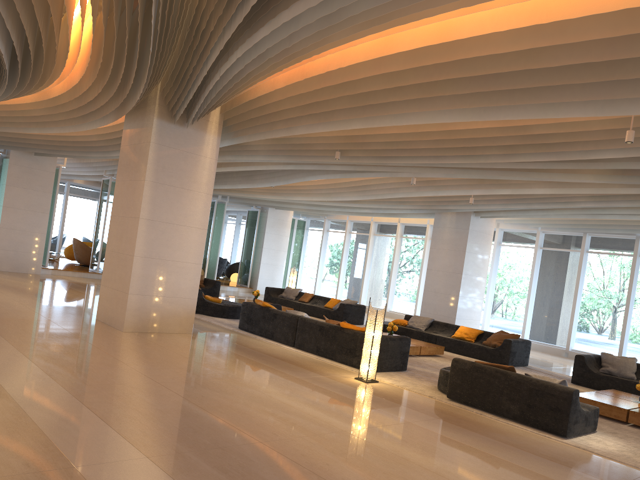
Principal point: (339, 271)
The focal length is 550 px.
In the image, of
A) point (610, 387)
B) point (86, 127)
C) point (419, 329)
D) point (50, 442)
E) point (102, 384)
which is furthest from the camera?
point (419, 329)

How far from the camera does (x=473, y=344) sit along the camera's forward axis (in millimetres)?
12156

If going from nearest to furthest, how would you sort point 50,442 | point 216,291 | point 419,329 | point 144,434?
point 50,442 → point 144,434 → point 419,329 → point 216,291

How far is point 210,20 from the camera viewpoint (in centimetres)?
557

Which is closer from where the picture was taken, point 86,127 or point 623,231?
point 86,127

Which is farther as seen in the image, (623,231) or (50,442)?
(623,231)

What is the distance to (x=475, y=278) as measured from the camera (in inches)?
621

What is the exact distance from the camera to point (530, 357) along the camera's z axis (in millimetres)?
14039

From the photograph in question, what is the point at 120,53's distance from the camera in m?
8.28

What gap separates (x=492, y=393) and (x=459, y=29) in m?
4.24

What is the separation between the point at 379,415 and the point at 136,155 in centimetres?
618

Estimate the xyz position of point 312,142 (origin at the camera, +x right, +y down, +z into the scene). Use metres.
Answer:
(-0.50, -2.40, 10.23)

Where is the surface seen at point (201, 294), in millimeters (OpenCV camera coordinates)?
(-3170, 508, 12766)

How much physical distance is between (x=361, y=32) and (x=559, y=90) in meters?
2.13

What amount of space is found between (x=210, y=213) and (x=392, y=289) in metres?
7.52

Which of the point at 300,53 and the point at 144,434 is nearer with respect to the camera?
the point at 144,434

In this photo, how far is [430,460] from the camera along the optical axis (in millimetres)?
4875

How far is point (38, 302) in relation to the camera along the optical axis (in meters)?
10.9

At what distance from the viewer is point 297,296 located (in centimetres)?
1781

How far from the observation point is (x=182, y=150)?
9395 millimetres

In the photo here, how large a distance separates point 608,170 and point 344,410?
18.7ft

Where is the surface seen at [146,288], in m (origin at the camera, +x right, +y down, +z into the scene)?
(-3.20, 0.27, 9.22)

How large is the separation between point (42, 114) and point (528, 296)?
1334 cm
